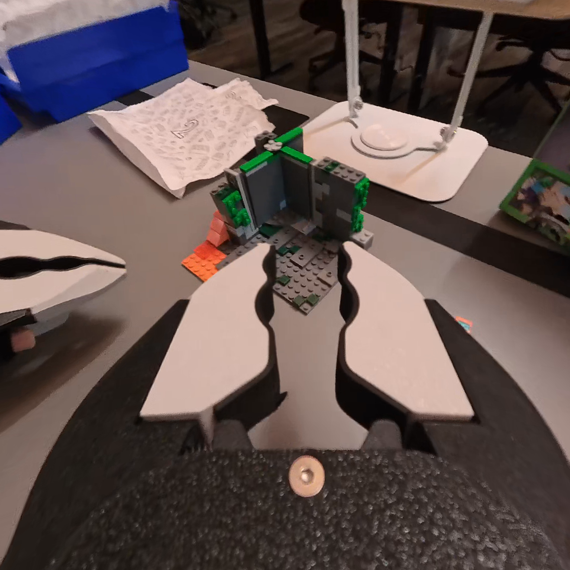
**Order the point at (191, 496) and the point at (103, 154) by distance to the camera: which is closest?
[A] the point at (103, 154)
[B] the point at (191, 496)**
B

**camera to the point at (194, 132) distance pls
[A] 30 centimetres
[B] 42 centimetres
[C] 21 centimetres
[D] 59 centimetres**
B

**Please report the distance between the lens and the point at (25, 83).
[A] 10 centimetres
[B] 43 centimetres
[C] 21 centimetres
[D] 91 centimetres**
B

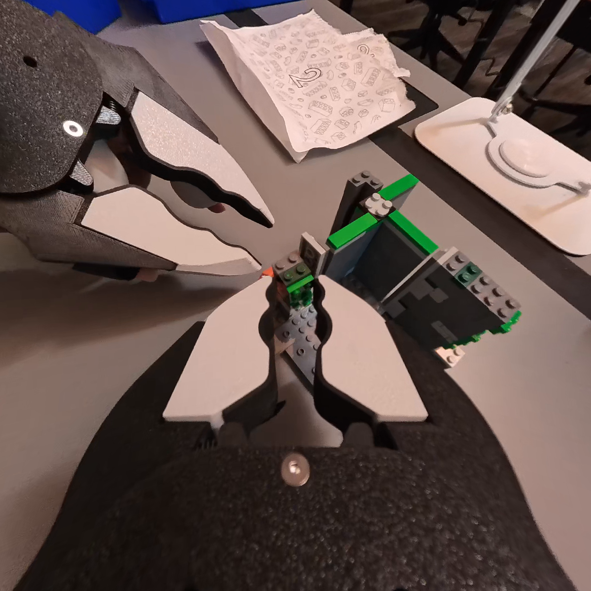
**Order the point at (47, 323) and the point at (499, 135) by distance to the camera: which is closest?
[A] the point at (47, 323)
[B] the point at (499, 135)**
A

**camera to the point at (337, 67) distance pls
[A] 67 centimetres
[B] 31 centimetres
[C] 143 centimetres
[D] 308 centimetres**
B

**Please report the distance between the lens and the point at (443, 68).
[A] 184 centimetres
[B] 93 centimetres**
A

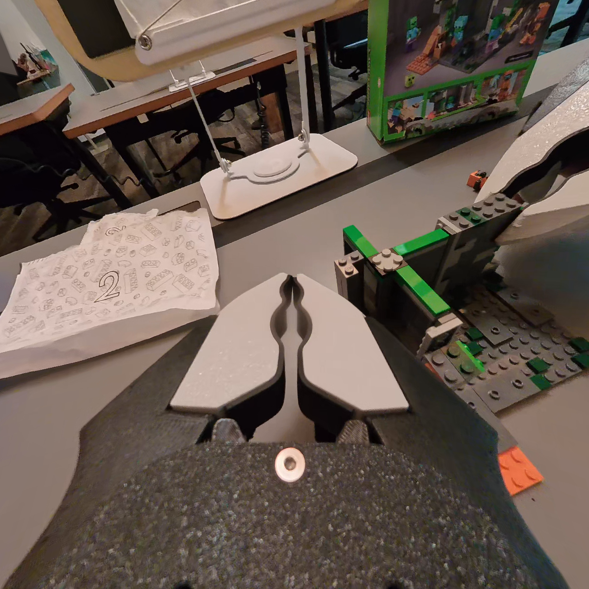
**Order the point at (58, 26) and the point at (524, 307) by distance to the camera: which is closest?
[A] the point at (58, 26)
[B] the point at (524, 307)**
B

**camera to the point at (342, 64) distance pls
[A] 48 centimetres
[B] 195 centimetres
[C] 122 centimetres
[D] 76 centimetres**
B

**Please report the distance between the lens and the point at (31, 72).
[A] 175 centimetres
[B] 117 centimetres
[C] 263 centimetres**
C

